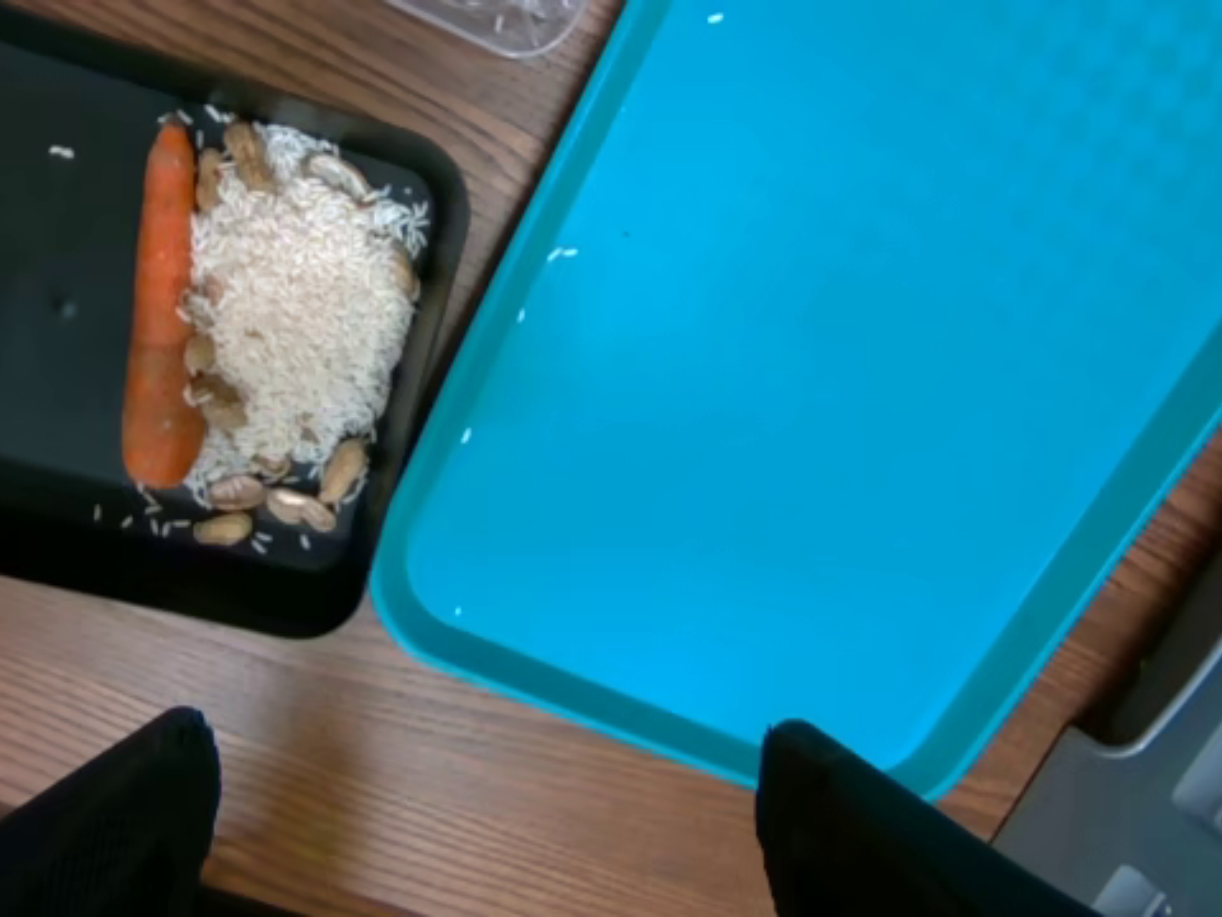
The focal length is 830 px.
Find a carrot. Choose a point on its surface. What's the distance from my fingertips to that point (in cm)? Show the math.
Where the fingertips would meet: pixel (482, 753), depth ≈ 9.5 cm
Carrot: pixel (164, 424), depth ≈ 29.3 cm
Forward = object depth − fingertip depth = 29.3 − 9.5 = 19.8 cm
Right of the fingertips ≈ -11.5 cm
Down from the fingertips ≈ -4.7 cm
Distance = √(forward² + right² + down²) = √(19.8² + (-11.5)² + (-4.7)²) = 23.4 cm
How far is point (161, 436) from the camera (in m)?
0.293
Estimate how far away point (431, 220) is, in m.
0.307
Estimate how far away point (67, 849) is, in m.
0.064
